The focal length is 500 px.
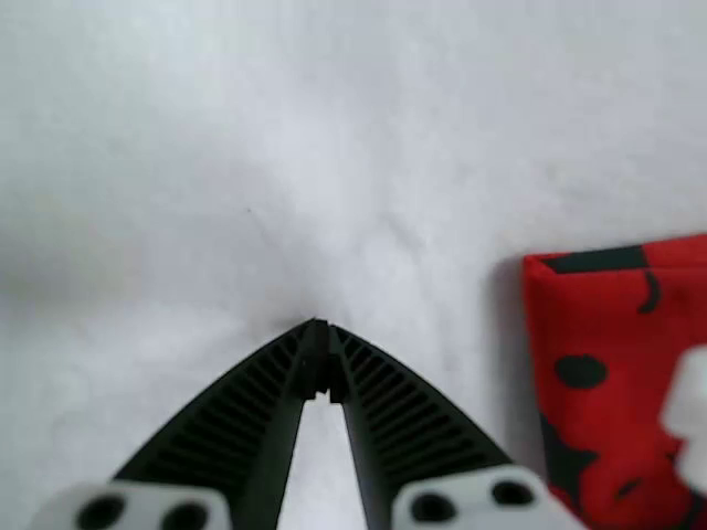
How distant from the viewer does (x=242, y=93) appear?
0.342 feet

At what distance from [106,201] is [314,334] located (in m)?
0.06

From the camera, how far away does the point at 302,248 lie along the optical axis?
4.63 inches

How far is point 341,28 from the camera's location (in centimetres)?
10.0

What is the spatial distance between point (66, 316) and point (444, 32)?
11.1 centimetres

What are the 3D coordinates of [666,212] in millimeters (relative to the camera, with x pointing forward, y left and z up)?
(118, -76, 11)

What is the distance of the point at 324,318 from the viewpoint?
0.411 ft

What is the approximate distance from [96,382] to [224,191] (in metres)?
0.07

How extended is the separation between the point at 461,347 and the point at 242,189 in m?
0.07

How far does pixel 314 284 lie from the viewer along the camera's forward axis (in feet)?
0.40

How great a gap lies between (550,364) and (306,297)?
0.202 feet

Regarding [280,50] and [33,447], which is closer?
[280,50]

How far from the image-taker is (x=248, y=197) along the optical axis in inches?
4.41

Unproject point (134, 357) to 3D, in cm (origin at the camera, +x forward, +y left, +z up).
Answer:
(13.2, 5.4, -2.6)

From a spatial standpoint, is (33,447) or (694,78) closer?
(694,78)

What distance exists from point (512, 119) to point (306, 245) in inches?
2.09

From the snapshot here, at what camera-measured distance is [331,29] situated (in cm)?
10.0

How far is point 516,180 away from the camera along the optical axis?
114mm

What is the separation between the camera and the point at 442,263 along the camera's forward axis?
0.12 m

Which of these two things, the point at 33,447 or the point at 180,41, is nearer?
the point at 180,41

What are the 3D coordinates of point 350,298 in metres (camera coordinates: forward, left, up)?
(0.123, -0.002, -0.010)
